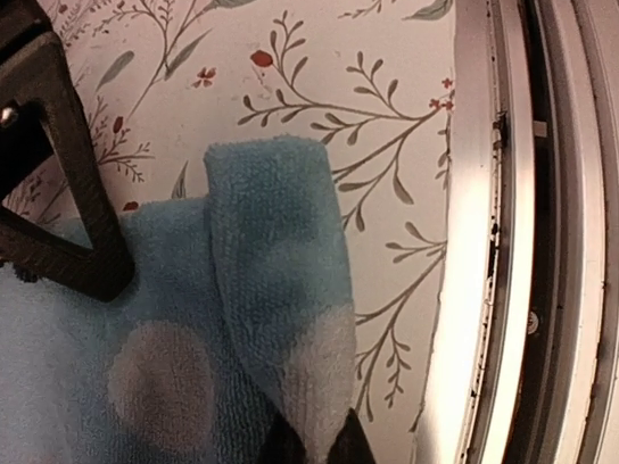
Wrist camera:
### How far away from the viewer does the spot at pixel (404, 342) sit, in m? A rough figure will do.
0.11 metres

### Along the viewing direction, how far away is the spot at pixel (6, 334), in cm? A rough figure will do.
13 centimetres

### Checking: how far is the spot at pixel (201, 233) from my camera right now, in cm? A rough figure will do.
12 centimetres

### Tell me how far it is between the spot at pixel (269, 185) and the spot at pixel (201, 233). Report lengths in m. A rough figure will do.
0.03 metres

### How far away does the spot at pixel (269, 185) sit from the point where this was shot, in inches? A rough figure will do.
4 inches

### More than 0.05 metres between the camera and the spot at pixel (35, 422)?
Yes

